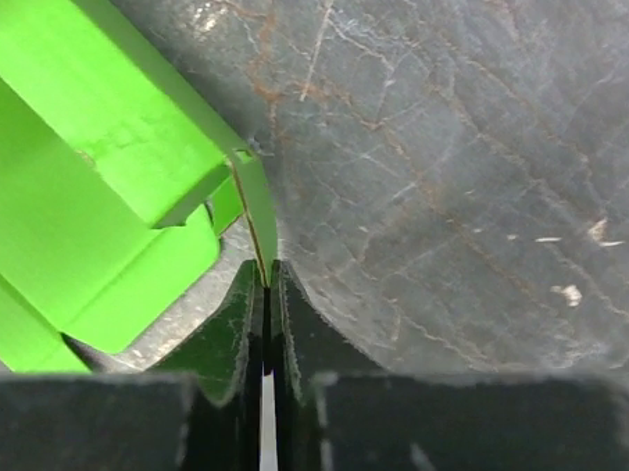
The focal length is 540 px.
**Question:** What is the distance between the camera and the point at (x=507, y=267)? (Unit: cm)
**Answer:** 20.6cm from the camera.

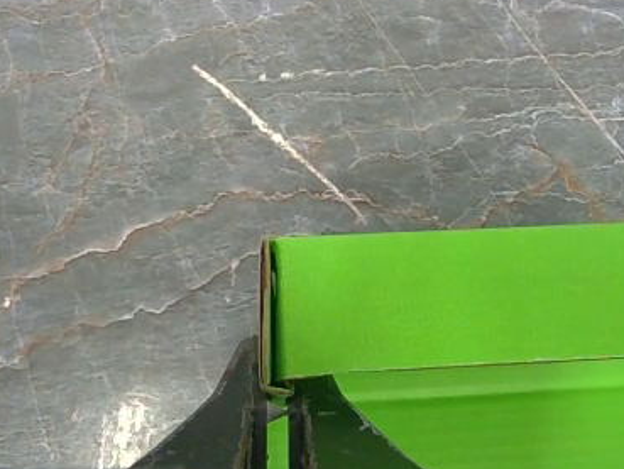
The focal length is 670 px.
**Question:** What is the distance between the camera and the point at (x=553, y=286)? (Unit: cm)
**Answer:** 10.6cm from the camera.

